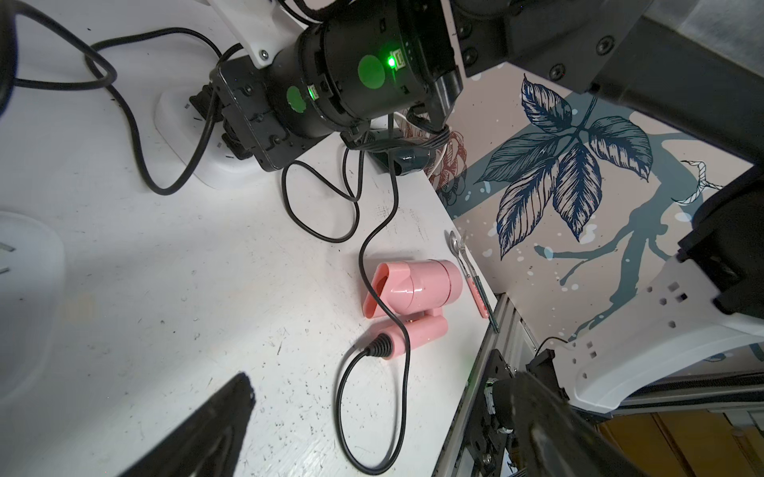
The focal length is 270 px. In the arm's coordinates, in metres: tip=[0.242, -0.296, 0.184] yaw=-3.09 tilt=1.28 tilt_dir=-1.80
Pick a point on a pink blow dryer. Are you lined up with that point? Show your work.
Pink blow dryer: pixel (415, 287)
Spot straight below the gripper: (217, 430)
Offset right in the image ≈ 0.160 m
Offset up in the image ≈ 0.144 m
Image right, in the arm's axes = (cos(yaw), sin(yaw)) = (cos(-3.09), sin(-3.09)) = (-0.999, -0.052)
Image up, in the arm's axes = (-sin(yaw), cos(yaw)) = (0.052, -0.999)
Move = offset right × image right + offset up × image up = 0.160 × (-0.999, -0.052) + 0.144 × (0.052, -0.999) = (-0.152, -0.152) m
Goal = tip + move = (0.242, -0.296) + (-0.152, -0.152) = (0.090, -0.448) m
Distance to move = √((-0.152)² + (-0.152)²) = 0.215 m
Lined up (within 0.02 m)? 0.215 ≥ 0.02, so no
